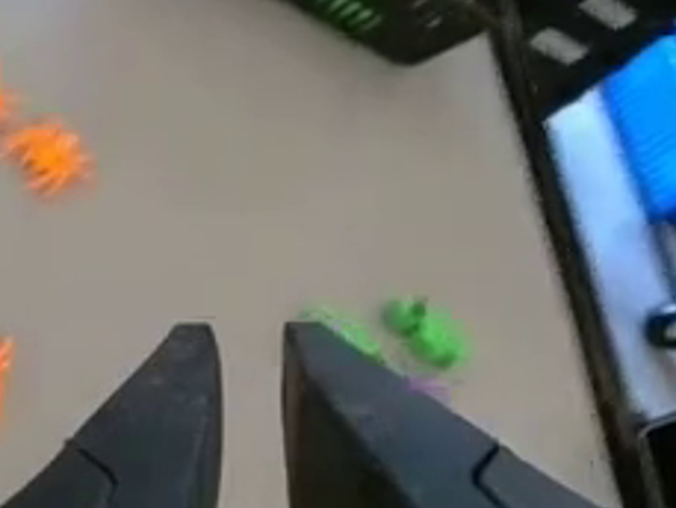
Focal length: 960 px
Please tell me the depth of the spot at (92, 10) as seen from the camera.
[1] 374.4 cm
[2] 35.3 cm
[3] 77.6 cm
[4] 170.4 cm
2
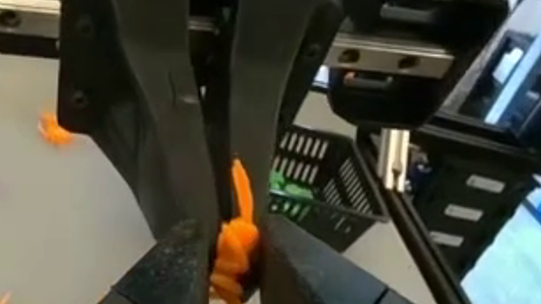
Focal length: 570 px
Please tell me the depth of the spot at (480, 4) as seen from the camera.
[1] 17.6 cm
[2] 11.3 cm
1
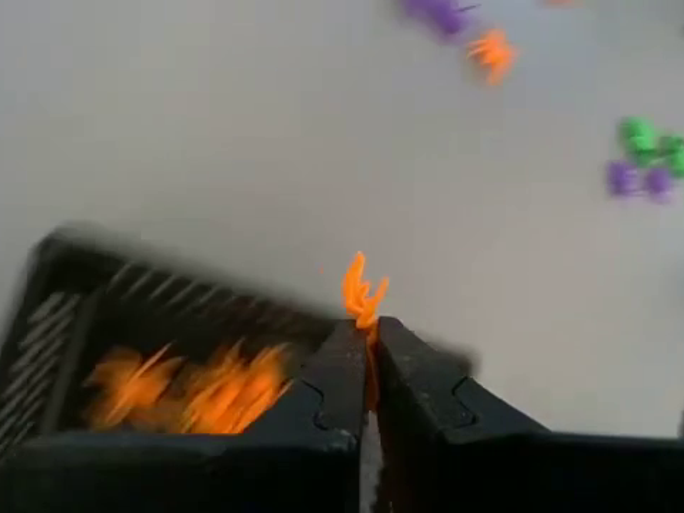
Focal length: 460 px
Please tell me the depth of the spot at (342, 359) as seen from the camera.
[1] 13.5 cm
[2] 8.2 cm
2
